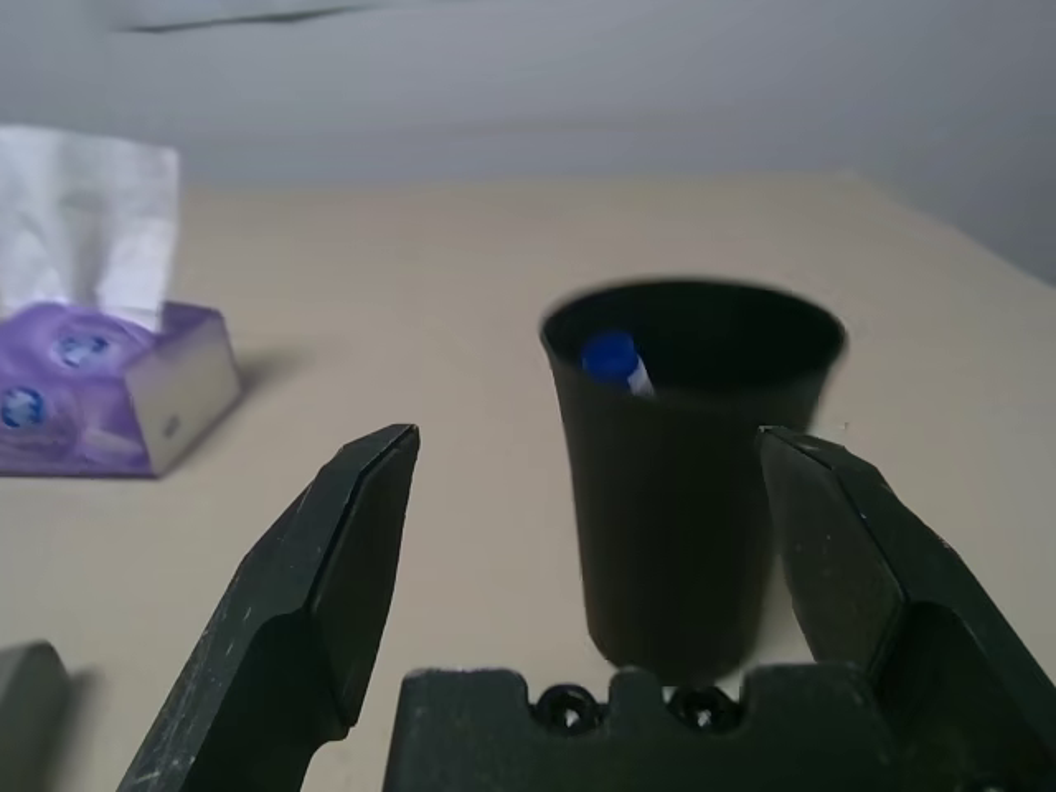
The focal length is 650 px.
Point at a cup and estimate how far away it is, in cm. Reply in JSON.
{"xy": [693, 479], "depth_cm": 17.0}
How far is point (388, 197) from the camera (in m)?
0.97
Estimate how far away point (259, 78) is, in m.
1.34
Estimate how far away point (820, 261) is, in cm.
60.9
